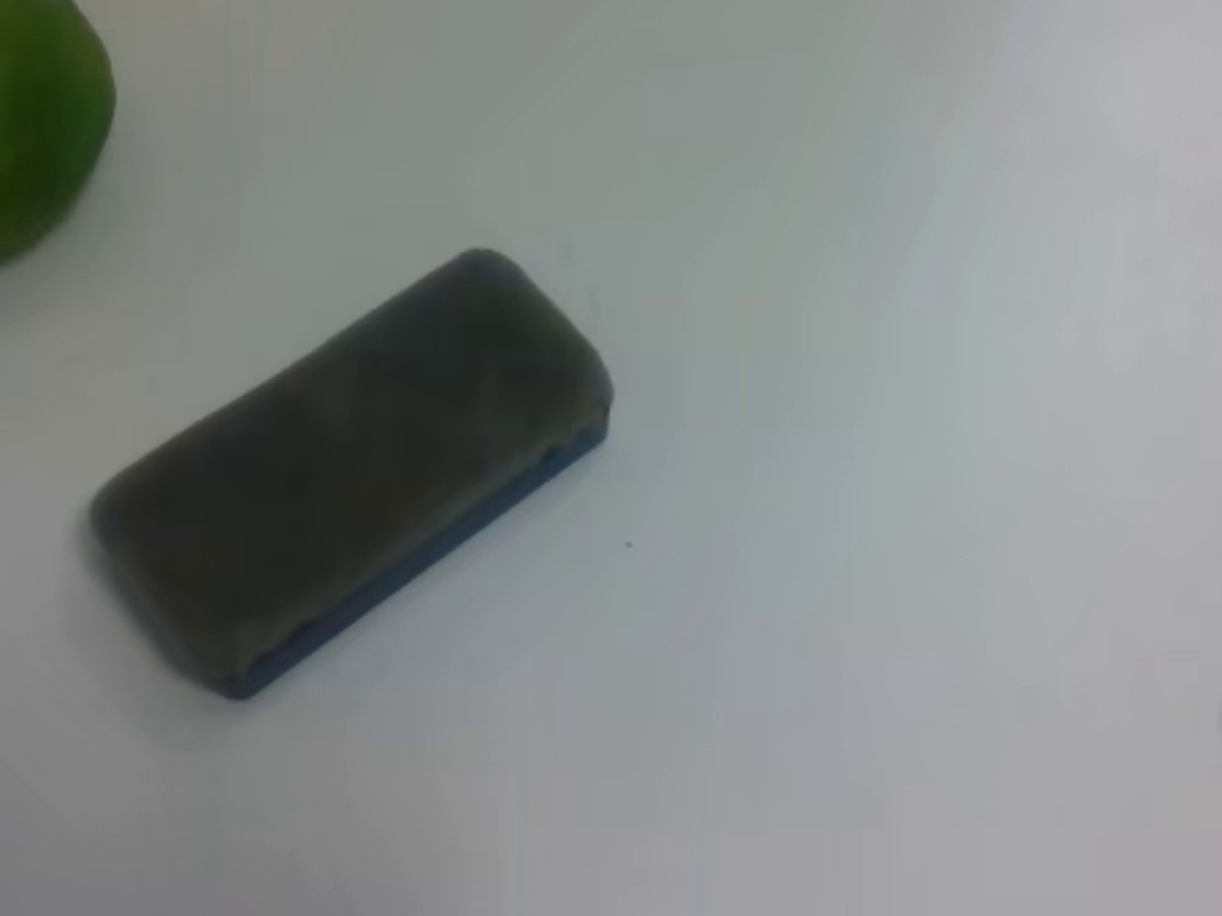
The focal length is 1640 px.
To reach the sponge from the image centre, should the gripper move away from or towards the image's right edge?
away from
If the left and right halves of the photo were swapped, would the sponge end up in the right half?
yes
